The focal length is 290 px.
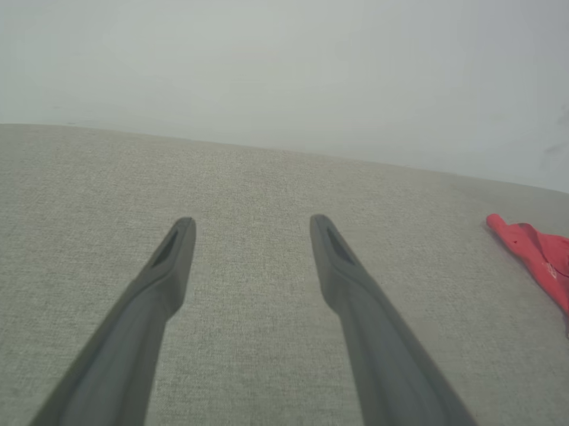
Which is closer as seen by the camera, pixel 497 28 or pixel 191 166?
pixel 191 166

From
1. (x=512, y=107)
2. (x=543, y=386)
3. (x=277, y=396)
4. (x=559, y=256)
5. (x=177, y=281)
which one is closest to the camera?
(x=177, y=281)

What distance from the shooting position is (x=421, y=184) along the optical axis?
0.42m

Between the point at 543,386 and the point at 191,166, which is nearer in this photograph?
the point at 543,386

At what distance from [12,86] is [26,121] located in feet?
0.24

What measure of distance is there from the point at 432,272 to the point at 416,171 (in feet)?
0.76

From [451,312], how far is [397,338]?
0.707 feet

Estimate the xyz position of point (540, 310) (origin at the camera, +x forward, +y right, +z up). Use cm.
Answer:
(26.3, 22.7, -8.7)

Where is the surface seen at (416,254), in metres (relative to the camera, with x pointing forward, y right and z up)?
(0.287, 0.126, -0.039)

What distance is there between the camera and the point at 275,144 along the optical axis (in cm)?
62.8

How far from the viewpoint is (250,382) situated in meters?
0.17

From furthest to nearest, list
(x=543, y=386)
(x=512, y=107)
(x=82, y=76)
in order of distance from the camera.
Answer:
(x=512, y=107) > (x=82, y=76) > (x=543, y=386)

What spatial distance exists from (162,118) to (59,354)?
0.51 metres

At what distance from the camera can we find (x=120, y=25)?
18.14 inches

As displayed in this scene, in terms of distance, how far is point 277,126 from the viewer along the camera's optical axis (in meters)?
0.60

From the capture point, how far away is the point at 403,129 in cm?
63.5

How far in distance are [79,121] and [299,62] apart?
464 mm

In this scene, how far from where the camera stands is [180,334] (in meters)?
0.18

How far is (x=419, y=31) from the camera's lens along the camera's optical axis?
1.684 ft

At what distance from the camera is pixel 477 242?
0.32 metres

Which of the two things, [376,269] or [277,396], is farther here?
[376,269]

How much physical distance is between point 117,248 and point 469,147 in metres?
0.74

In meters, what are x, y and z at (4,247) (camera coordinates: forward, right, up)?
(0.200, -0.212, -0.027)
